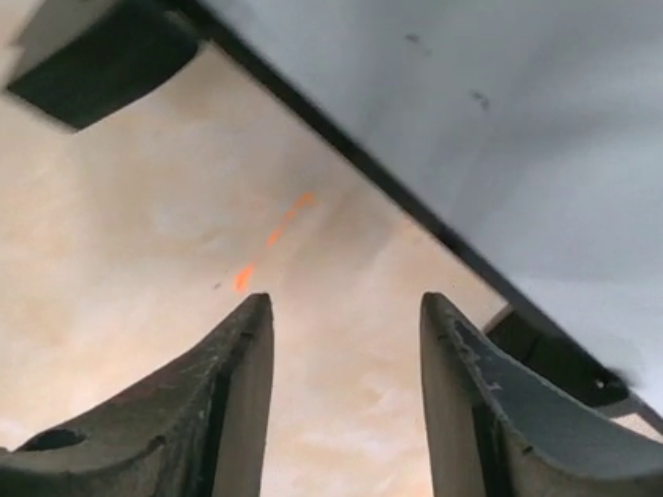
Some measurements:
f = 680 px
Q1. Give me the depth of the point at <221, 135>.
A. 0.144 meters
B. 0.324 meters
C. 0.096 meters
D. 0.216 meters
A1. A

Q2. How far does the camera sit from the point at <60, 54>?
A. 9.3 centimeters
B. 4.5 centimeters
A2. A

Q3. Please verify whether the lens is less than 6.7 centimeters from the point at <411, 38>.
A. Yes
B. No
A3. B

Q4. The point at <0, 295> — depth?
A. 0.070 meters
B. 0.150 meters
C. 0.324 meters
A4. B

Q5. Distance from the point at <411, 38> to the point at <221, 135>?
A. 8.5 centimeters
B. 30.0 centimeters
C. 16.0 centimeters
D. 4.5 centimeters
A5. D

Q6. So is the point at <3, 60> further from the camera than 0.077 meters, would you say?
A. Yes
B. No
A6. A

